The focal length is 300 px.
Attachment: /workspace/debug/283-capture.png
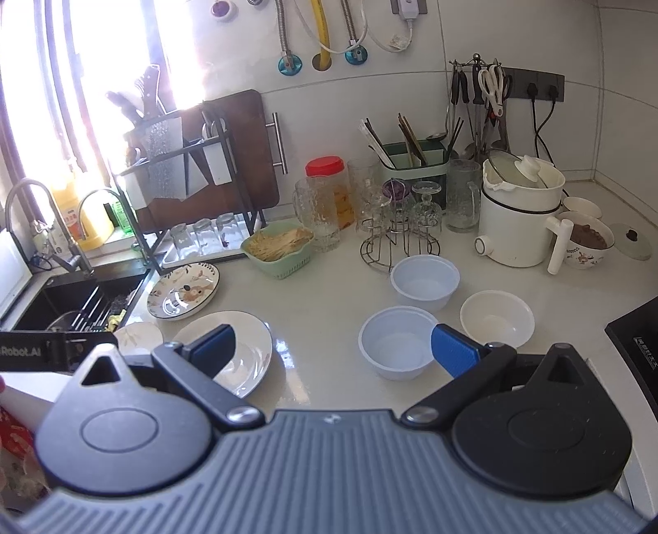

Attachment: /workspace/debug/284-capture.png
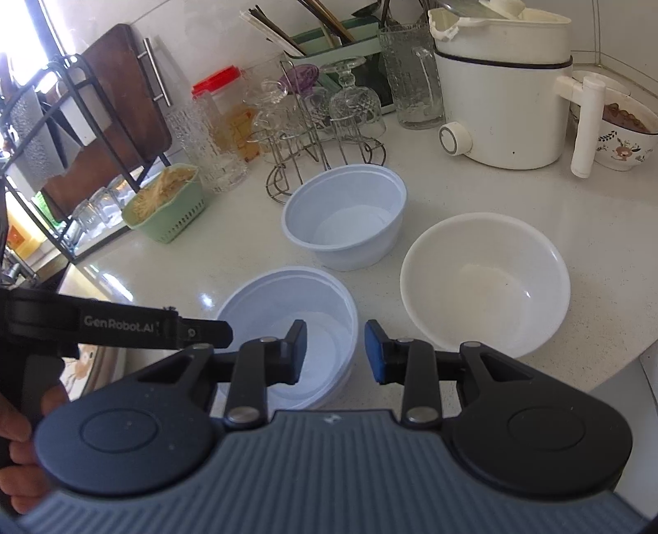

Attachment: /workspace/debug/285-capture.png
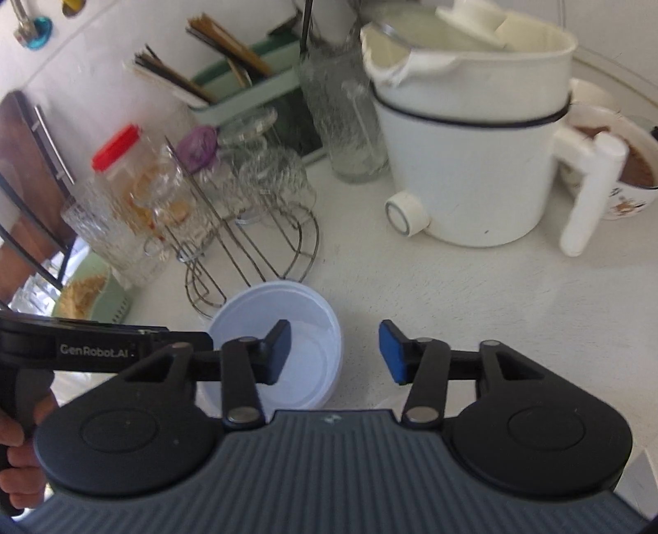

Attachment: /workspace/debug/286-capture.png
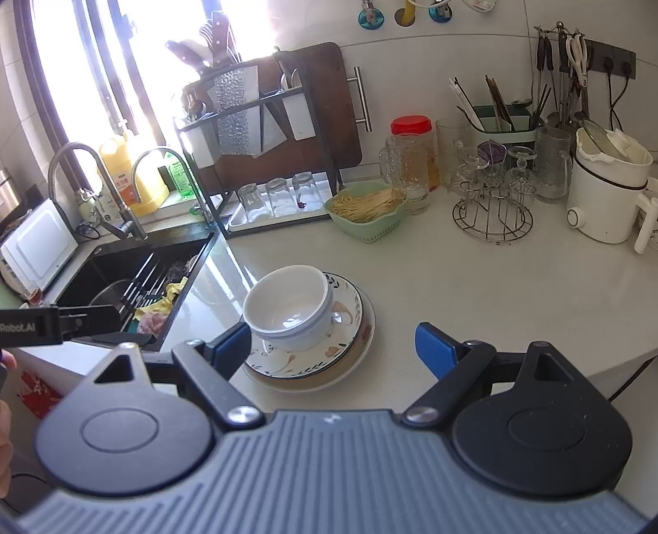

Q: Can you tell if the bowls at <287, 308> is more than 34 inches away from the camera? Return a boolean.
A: false
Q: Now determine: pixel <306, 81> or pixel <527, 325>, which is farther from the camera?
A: pixel <306, 81>
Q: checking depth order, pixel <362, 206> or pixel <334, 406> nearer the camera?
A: pixel <334, 406>
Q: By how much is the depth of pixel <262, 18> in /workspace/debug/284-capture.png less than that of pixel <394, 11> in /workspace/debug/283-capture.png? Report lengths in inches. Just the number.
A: 7.1
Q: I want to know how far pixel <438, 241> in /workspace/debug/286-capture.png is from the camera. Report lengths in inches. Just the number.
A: 20.9
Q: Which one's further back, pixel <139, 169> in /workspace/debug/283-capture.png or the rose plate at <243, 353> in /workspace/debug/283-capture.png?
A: pixel <139, 169> in /workspace/debug/283-capture.png
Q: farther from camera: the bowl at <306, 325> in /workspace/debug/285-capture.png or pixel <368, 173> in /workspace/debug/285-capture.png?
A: pixel <368, 173> in /workspace/debug/285-capture.png
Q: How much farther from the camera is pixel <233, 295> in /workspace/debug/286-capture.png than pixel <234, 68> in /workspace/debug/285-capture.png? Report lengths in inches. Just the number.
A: 8.7
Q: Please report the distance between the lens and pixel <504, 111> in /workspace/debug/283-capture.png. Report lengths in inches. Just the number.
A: 23.8
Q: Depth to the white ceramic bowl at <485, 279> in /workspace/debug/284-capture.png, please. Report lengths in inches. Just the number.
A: 8.7
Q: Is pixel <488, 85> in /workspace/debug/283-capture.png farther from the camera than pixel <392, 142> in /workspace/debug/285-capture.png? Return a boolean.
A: true
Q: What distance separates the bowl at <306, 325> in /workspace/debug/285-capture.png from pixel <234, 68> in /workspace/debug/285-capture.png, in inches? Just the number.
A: 12.6
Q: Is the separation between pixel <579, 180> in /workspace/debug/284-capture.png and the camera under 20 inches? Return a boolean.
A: true
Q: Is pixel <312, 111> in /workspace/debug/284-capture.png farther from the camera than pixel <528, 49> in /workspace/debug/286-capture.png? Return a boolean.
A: false
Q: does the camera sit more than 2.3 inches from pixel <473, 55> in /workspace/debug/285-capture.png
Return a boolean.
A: true
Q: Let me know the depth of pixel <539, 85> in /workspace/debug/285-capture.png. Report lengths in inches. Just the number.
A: 5.0
